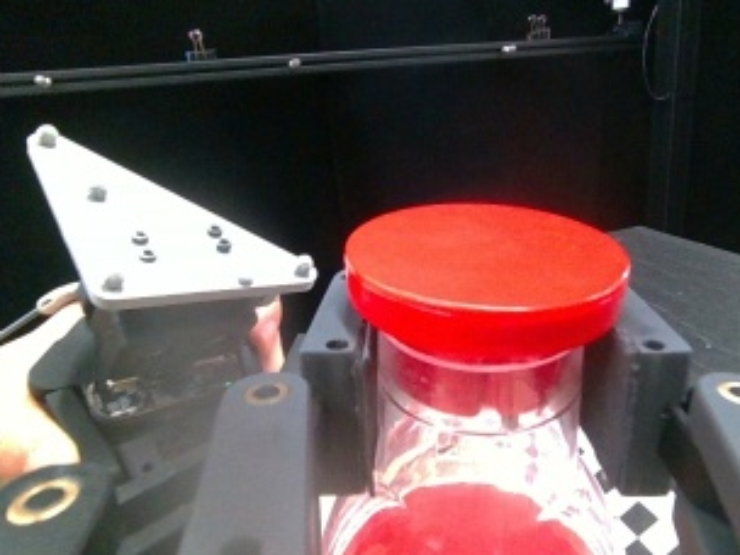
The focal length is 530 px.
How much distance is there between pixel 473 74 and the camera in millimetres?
1262

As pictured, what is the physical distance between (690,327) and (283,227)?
1.022 m

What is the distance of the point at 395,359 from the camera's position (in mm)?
74

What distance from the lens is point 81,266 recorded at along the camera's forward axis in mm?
145

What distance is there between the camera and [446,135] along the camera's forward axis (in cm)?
127.8

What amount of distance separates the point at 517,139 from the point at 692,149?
513 millimetres

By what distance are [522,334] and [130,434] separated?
0.153 m

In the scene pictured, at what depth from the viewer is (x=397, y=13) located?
3.964 feet

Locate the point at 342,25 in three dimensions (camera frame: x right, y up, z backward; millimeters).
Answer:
(-59, 557, -1173)

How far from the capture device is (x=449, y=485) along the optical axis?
0.246ft

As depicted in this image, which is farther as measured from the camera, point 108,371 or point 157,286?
point 108,371

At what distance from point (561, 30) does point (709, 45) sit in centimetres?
39.1

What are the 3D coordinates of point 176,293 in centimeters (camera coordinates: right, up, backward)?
(-5.2, -0.4, -14.9)

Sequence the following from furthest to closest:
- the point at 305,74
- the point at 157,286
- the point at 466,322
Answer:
the point at 305,74, the point at 157,286, the point at 466,322

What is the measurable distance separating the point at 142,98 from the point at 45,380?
1016 millimetres

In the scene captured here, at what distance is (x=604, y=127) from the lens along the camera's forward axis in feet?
4.653

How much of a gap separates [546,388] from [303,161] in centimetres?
115.5

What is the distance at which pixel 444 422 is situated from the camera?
0.073 m

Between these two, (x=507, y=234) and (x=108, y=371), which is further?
(x=108, y=371)

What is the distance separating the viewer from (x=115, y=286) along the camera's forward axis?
0.145 metres

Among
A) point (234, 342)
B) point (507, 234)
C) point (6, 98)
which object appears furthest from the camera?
point (6, 98)

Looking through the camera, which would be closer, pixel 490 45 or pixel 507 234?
pixel 507 234

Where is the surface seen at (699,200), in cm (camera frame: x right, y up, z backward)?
(93.6, 21.8, -140.6)
